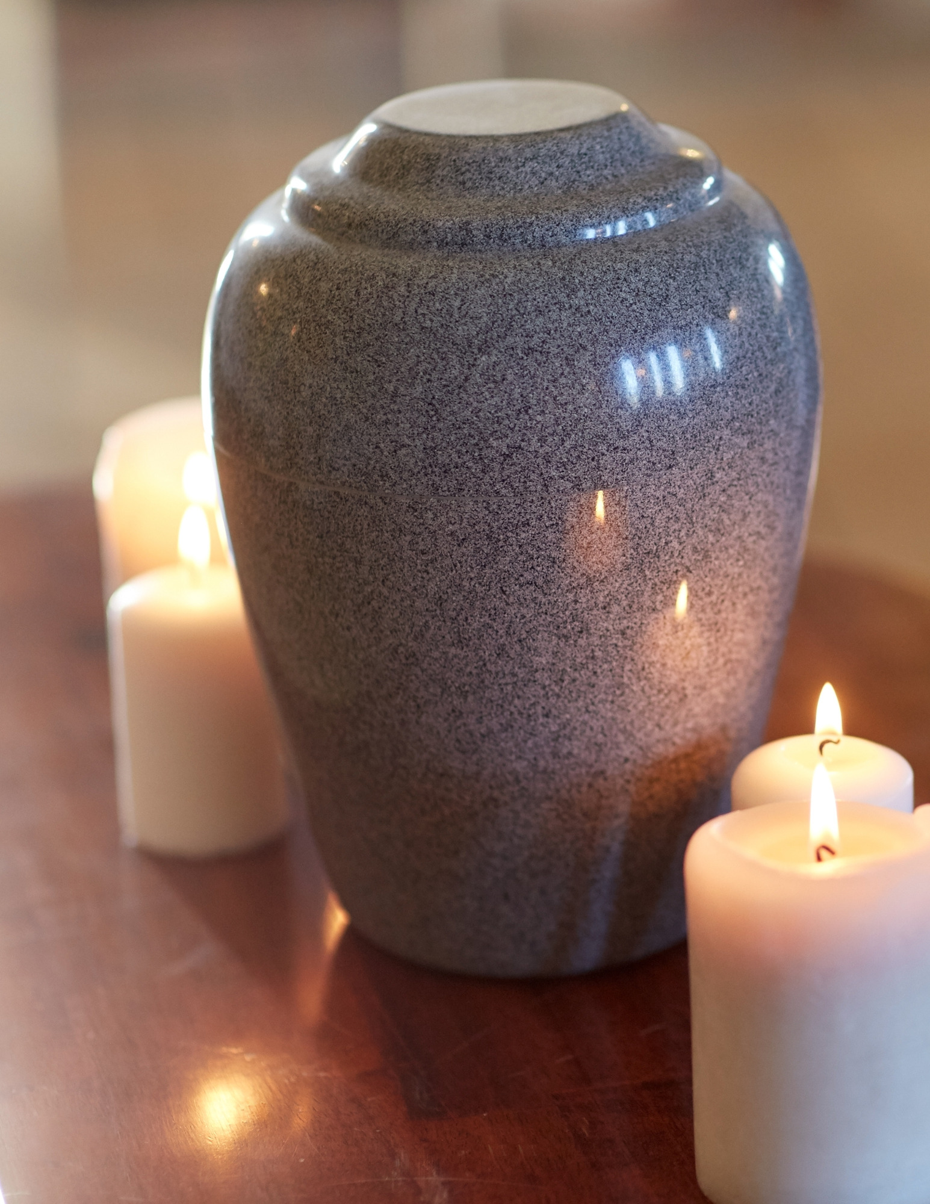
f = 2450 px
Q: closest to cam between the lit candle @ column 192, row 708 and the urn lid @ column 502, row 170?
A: The urn lid.
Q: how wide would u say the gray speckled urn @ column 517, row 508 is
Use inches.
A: Roughly 6 in.
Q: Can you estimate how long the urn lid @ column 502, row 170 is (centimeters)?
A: Roughly 12 cm.
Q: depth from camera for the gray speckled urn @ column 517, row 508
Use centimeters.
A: Roughly 65 cm.
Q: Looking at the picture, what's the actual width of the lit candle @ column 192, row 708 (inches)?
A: Roughly 2 in.
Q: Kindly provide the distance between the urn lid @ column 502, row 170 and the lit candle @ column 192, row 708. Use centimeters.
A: Roughly 23 cm.
